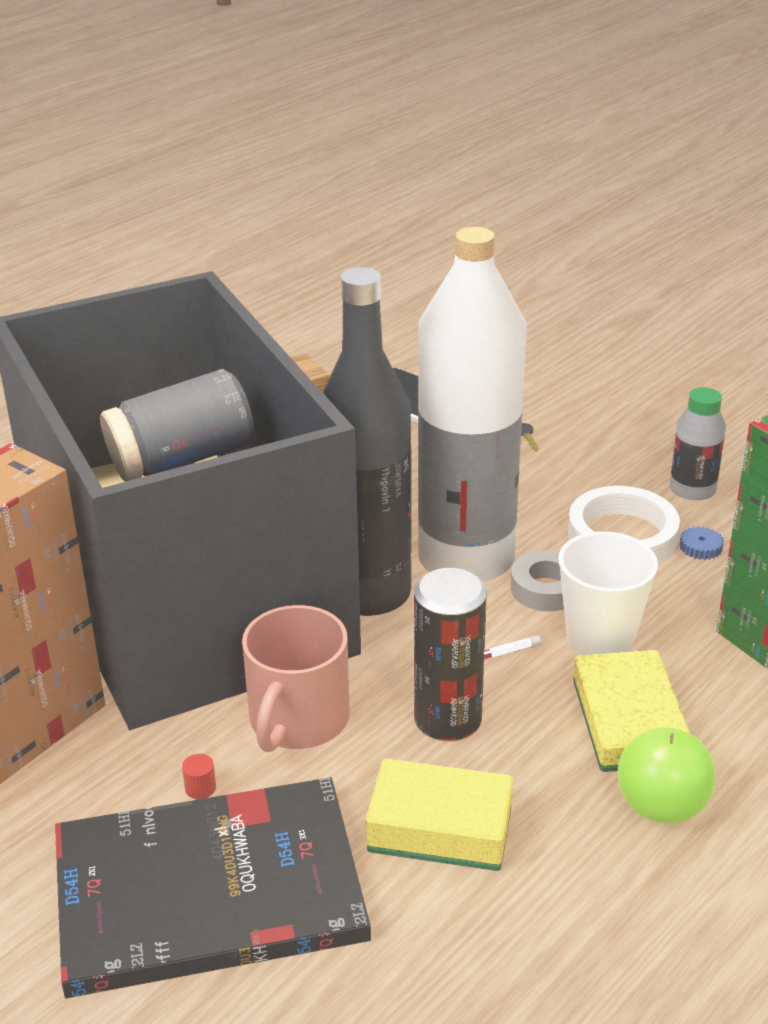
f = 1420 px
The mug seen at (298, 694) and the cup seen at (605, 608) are 25.5 centimetres apart.
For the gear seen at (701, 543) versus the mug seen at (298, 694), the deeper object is the gear.
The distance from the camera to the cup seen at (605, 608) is 112.2 centimetres.
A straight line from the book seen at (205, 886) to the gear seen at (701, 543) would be 56.5 centimetres long.
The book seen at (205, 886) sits 95.9 centimetres from the camera.
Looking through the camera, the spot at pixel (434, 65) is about 242.0 centimetres away.
